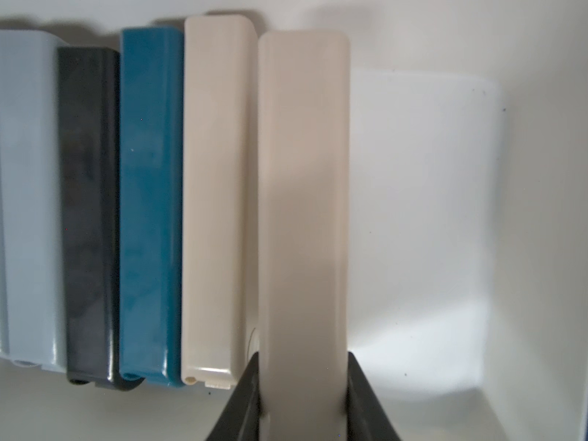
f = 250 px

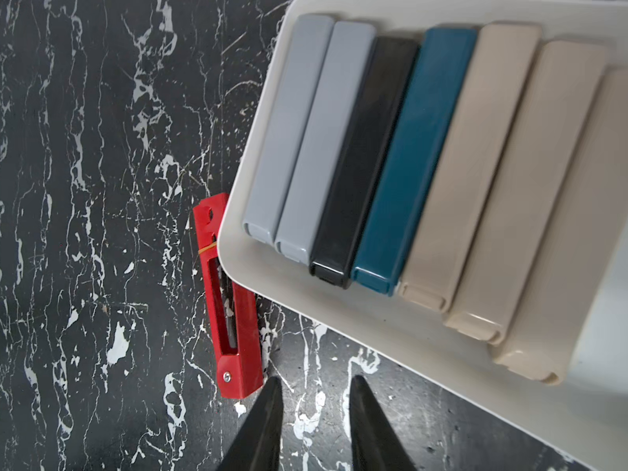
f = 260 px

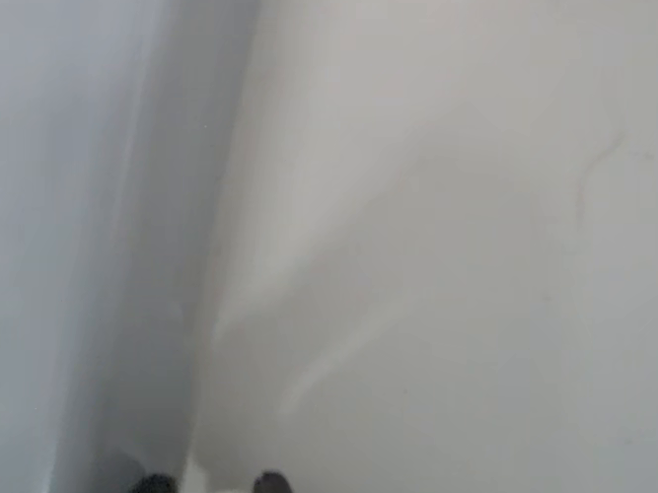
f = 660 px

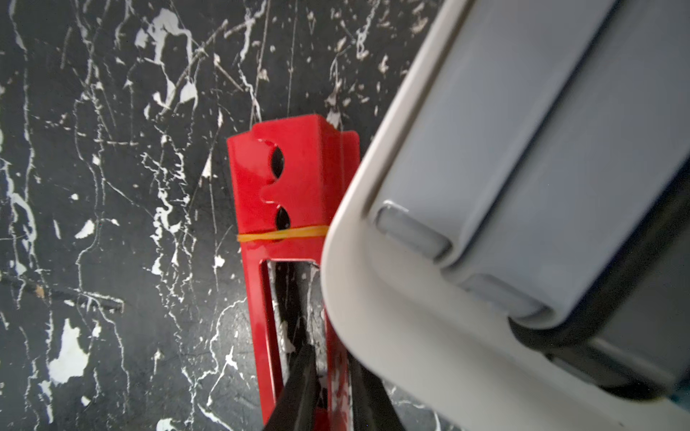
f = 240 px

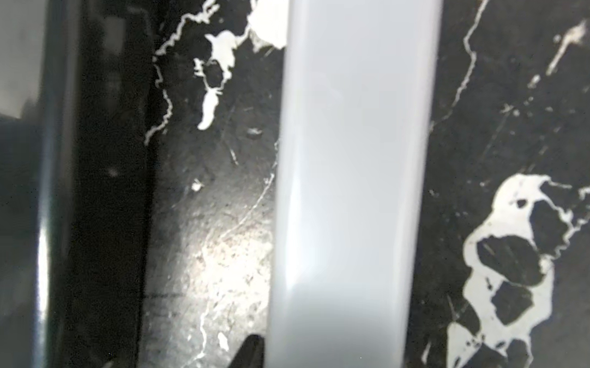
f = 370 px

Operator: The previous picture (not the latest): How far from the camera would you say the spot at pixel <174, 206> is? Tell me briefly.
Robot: The depth is 4.6 in.
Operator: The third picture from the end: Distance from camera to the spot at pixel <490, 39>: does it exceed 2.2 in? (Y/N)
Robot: Y
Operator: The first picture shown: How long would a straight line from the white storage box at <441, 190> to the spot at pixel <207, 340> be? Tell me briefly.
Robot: They're about 4.8 in apart.
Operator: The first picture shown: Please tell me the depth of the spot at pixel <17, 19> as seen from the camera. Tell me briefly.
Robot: It's 4.6 in away.
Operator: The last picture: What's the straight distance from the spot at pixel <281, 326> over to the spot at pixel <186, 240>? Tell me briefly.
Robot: Roughly 1.9 in.
